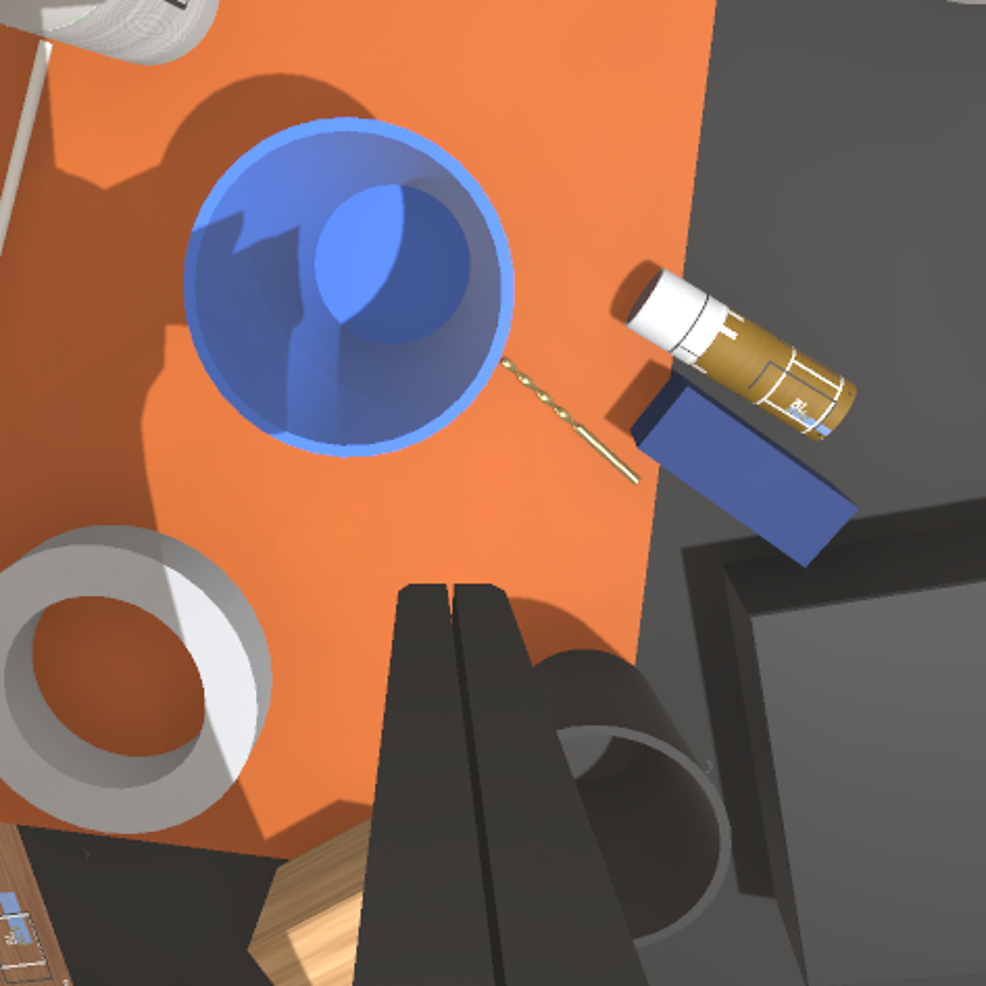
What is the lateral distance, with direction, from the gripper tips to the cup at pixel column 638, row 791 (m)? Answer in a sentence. The left/right gap between the gripper fingers and the cup at pixel column 638, row 791 measures 0.090 meters to the right.
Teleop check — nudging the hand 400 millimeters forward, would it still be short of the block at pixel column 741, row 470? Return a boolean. false
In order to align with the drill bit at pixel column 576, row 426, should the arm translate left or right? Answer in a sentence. The drill bit at pixel column 576, row 426 lies to the gripper's right.
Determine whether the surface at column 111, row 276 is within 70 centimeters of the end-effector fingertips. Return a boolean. true
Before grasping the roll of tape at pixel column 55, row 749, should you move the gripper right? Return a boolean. false
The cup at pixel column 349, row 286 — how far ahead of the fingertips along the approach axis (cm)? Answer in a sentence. Looking down the gripper's axis, the fingertips are behind the cup at pixel column 349, row 286 by 25.6 centimeters.
